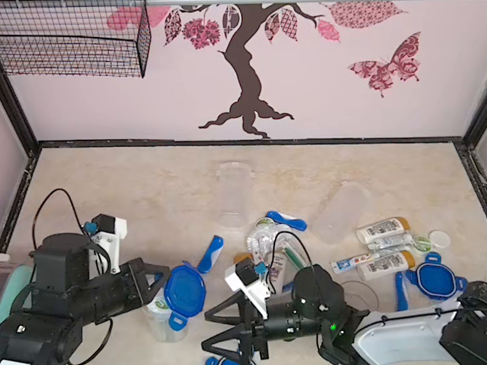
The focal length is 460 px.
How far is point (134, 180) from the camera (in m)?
1.160
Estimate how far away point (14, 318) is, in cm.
53.4
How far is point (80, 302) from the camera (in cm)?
60.0
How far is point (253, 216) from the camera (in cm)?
108.6
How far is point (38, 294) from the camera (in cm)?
56.2
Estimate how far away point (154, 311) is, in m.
0.798
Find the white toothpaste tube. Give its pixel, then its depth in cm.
(337, 266), 99.6 cm
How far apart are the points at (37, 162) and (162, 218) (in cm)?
38.6
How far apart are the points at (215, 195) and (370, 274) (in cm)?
39.8
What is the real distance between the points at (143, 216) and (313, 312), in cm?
53.8
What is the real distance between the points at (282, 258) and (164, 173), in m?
0.389
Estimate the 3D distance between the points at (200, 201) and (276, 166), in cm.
22.0
